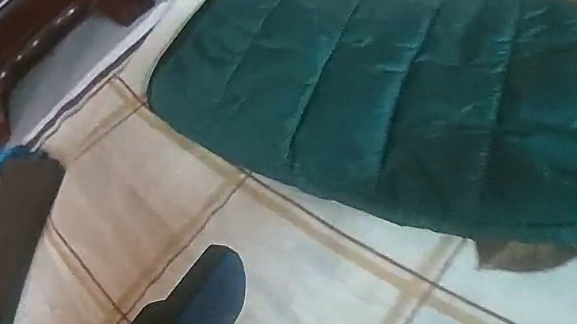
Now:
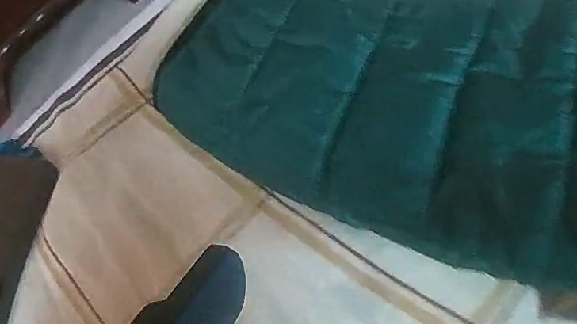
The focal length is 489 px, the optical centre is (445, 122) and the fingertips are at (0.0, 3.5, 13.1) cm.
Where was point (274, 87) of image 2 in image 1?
[249, 84]
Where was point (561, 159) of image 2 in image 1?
[487, 129]
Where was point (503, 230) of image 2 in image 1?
[438, 191]
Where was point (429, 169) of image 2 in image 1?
[377, 144]
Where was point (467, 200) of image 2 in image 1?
[407, 167]
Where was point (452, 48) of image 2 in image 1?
[402, 43]
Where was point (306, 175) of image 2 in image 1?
[276, 155]
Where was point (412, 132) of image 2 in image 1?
[364, 114]
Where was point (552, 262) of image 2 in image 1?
[481, 216]
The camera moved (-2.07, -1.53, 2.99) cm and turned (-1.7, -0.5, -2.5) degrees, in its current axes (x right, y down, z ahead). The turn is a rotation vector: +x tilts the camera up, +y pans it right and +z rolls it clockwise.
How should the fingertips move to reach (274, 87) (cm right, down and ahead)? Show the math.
In image 1: (249, 84)
Lens distortion: too large to triangulate
Estimated depth ≈ 19.9 cm
Right of the camera ≈ -7.3 cm
Down from the camera ≈ -1.5 cm
Offset = (right, down, depth) − fingertips = (-7.3, -1.5, 19.9) − (0.0, 3.5, 13.1) = (-7.3, -5.0, 6.8) cm
Is that point where the fingertips would close? no
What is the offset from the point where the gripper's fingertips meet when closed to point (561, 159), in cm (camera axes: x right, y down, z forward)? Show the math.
In image 1: (487, 129)
Lens distortion: small
Without the rotation = (487, 129) rotated by (1.7, 0.5, 2.5) degrees = (491, 116)
Disparity in x = 491 − 561 = -70 px
Pixels from centre = 491 − 445 = 46 px
Depth = (focal length × move right − pixels from centre × move ahead) ÷ disparity = (489 × (-2.07) − 46 × 2.99) ÷ (-70) = (-1012.23 − 137.54) ÷ (-70) = -1149.77 ÷ (-70) = 16.4 cm
Right of the camera = (x − centre x) × depth ÷ focal length = (561 − 445) × 16.4 ÷ 489 = 3.9 cm
Down from the camera = (y − centre y) × depth ÷ focal length = (159 − 122) × 16.4 ÷ 489 = 1.2 cm
Offset = (right, down, depth) − fingertips = (3.9, 1.2, 16.4) − (0.0, 3.5, 13.1) = (3.9, -2.3, 3.3) cm
Is that point where the fingertips would close? no
